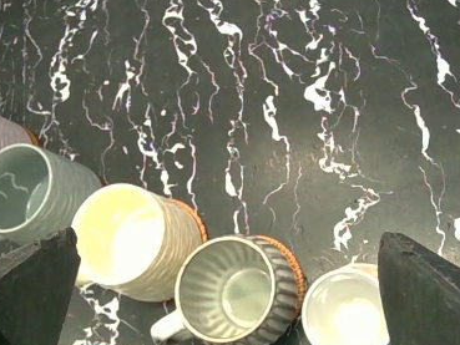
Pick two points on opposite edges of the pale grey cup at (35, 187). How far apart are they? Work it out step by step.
Physical span ≈ 9.0 cm
Endpoints: (9, 240), (53, 153)
Apparent span = √((53 − 9)² + (240 − 153)²) = 97 px
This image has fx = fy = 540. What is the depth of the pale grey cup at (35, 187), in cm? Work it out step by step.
Distance = focal length × physical span / apparent span = 540 × 9.0 / 97 = 50.1 cm
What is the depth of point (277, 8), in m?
0.612
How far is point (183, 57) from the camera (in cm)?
62.3
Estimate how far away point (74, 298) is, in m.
0.564
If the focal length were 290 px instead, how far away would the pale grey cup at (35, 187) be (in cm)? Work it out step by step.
Distance = focal length × physical span / apparent span = 290 × 9.0 / 97 = 26.9 cm
